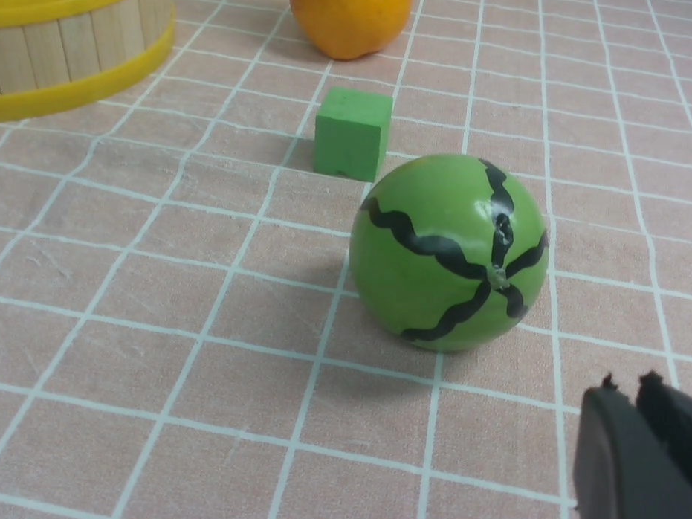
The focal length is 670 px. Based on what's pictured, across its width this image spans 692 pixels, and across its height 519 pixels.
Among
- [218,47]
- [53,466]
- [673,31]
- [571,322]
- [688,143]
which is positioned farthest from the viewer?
[673,31]

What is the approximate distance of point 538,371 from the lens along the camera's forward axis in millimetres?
272

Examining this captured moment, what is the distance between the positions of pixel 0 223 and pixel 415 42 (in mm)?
311

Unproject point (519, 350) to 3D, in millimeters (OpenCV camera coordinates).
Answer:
(73, 38, 280)

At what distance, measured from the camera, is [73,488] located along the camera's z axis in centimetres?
22.3

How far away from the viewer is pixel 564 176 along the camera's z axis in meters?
0.380

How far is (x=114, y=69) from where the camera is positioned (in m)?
0.402

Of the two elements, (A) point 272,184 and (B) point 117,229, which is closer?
(B) point 117,229

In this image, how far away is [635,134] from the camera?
42.1cm

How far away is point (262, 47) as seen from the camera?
18.52 inches

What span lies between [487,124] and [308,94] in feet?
0.373

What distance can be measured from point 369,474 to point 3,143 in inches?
10.47

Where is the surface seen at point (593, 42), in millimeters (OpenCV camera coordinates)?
(191, -167, 522)

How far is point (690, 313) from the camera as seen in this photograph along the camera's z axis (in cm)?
30.4

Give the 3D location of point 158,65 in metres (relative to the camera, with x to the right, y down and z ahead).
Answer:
(-0.119, -0.124, 0.437)

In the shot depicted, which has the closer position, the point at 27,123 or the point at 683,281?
the point at 683,281

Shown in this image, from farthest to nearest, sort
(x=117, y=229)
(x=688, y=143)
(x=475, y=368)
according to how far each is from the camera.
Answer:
1. (x=688, y=143)
2. (x=117, y=229)
3. (x=475, y=368)

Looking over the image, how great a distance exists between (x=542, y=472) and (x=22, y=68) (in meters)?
0.325

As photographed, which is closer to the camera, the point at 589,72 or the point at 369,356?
the point at 369,356

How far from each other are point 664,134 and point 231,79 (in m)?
0.276

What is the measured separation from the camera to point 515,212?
0.778ft

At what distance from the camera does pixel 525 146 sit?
401 mm

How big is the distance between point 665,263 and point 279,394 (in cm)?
20.3
